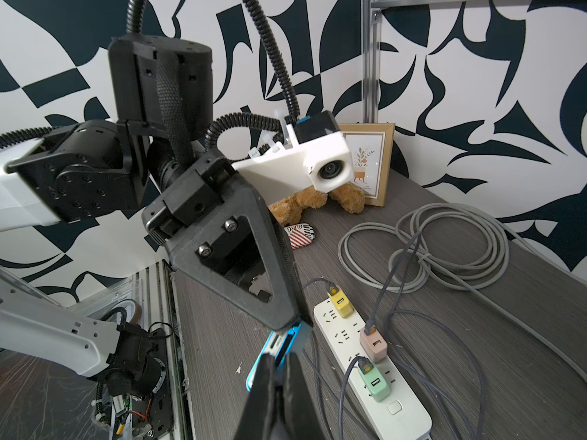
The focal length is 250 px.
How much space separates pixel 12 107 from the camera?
412mm

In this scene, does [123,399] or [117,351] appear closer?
[117,351]

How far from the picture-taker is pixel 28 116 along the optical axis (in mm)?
427

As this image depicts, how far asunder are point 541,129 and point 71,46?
0.81m

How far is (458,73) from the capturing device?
0.52 m

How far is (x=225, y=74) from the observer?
1.790ft

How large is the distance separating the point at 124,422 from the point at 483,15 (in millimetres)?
897

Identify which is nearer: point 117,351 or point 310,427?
point 310,427

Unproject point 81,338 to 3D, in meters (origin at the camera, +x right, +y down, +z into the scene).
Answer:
(-0.321, 0.168, 0.359)

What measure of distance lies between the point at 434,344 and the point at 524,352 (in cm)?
12.4

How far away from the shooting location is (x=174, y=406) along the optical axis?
0.45m

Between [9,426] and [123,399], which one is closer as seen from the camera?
[123,399]

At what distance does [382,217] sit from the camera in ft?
2.13

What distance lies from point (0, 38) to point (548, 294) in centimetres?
98.9

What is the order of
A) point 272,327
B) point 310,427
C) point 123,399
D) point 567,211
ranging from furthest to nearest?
point 567,211 → point 123,399 → point 272,327 → point 310,427

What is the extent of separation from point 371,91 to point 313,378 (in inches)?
27.02

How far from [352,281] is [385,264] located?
83mm

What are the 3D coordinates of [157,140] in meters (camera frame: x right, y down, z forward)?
(-0.112, -0.060, 0.199)

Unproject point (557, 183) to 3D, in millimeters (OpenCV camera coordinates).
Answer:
(458, -58, 460)

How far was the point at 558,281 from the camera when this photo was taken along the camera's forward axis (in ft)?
1.55

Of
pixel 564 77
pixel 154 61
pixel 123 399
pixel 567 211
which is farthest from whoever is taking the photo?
pixel 567 211

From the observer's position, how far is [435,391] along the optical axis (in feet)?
1.29

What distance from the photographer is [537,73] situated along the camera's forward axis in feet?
1.37
